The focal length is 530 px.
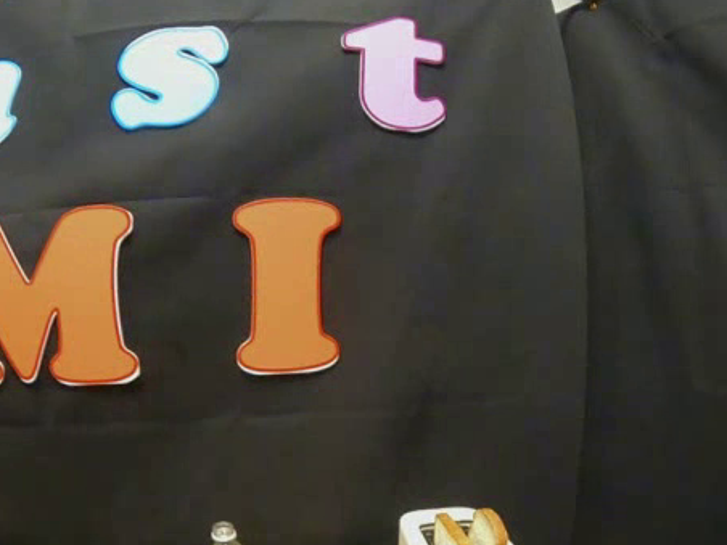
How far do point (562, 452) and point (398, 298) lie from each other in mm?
452

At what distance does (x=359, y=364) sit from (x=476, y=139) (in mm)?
498

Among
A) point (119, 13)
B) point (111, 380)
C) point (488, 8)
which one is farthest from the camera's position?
point (488, 8)

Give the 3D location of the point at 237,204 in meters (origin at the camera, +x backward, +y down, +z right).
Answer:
(-0.794, -0.125, -0.198)

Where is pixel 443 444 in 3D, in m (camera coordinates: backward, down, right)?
(-0.811, 0.325, 0.133)

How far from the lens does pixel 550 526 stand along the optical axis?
82.7cm

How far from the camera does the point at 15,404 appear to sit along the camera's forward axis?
0.683 meters

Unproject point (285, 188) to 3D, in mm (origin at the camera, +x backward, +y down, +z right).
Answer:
(-813, -154, -124)

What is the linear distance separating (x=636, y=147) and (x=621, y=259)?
24.7 centimetres

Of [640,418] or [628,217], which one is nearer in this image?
[640,418]

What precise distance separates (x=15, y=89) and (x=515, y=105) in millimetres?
939

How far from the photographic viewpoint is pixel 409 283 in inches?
32.80

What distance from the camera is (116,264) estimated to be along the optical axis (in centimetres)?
74.2

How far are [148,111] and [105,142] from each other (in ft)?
0.297

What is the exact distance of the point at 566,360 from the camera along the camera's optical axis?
873mm

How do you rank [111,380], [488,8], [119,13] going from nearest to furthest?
[111,380], [119,13], [488,8]

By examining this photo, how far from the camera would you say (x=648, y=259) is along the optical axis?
2.594 feet

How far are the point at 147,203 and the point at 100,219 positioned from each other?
0.265 feet

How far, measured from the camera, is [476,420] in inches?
32.56

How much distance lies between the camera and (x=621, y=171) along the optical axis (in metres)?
0.870

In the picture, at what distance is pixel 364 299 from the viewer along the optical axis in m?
0.817

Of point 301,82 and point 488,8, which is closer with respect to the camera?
point 301,82
